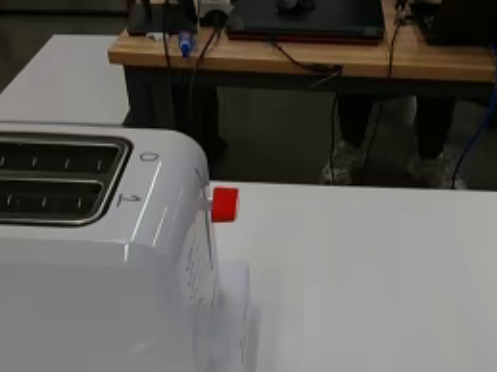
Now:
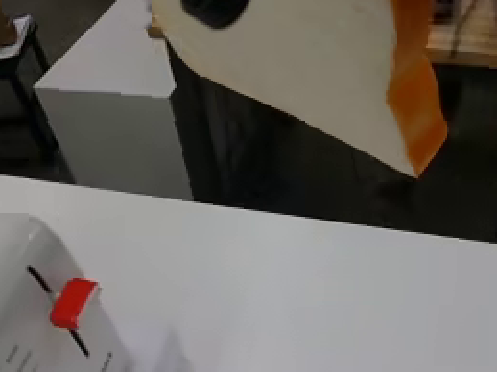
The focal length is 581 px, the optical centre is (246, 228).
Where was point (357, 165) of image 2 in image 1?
hidden
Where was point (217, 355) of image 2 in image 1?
[283, 288]
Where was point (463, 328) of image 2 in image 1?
[474, 249]
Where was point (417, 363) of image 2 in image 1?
[448, 275]
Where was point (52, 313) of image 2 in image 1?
[209, 213]
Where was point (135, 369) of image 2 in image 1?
[229, 294]
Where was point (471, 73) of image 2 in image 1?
[406, 84]
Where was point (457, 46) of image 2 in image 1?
[392, 62]
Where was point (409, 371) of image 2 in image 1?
[444, 281]
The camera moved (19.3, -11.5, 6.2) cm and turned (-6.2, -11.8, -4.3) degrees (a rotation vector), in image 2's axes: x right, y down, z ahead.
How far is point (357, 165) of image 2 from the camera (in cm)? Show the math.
Match in image 1: hidden, so can't triangulate
Depth ≈ 189.1 cm
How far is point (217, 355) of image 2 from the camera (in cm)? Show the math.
Match in image 1: (283, 288)
Lens distortion: small
Corrected for the turn = (283, 288) rotated by (6.2, 11.8, 4.3) degrees = (404, 233)
Parallax in x = 404 - 217 = 187 px
Pixels from centre = 404 - 246 = 158 px
Depth = (focal length × move right - pixels from centre × move ahead) / parallax = (581 × 19.3 - 158 × 6.2) / 187 = (11213.3 - 979.6) / 187 = 10233.7 / 187 = 54.7 cm
